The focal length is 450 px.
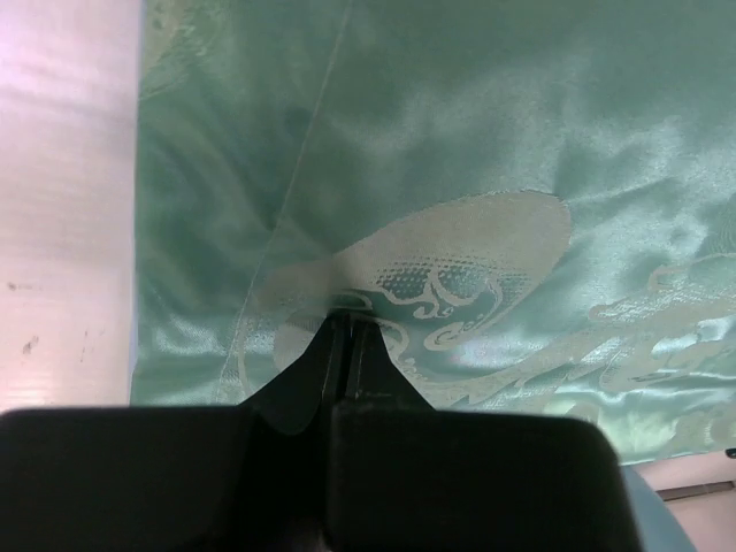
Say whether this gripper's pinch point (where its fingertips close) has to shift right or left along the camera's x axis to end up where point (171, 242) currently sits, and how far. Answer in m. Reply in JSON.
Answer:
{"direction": "left", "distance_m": 0.041}

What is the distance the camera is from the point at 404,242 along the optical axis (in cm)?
12.3

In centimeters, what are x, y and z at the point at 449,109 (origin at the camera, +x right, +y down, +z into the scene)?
(1.8, -3.7, 9.8)

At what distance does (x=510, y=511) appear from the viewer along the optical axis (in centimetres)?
2.9

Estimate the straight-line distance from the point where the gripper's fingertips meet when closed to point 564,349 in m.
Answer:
0.089

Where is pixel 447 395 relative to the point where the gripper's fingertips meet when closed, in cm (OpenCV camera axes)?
(3.9, 3.0, 3.6)

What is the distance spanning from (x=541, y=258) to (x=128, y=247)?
0.373 ft

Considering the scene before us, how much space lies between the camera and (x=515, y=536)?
0.028 m

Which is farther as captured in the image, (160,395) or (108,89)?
(160,395)

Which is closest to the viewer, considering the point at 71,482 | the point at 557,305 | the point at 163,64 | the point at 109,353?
the point at 71,482

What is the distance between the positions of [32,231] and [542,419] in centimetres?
10.8

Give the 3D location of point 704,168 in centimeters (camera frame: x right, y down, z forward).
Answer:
(9.3, -3.1, 12.4)

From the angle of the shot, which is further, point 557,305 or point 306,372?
point 557,305

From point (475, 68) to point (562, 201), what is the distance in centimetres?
4.9

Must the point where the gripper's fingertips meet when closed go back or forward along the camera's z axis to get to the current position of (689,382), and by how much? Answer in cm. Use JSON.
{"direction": "forward", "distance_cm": 7.1}

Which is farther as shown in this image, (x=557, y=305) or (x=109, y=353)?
(x=557, y=305)

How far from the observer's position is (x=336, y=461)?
0.031m

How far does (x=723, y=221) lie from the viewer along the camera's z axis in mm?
141

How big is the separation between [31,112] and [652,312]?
0.196 meters

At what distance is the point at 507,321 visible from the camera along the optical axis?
15.7 centimetres

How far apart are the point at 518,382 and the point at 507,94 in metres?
0.128

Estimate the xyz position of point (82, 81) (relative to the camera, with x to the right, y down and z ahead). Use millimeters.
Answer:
(-50, -35, 79)

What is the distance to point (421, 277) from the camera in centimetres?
13.4

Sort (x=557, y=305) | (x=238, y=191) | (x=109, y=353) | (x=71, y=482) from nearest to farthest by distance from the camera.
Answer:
(x=71, y=482), (x=238, y=191), (x=109, y=353), (x=557, y=305)

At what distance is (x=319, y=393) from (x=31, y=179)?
0.070 m

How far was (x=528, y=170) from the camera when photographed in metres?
0.114

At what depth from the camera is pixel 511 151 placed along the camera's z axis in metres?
0.109
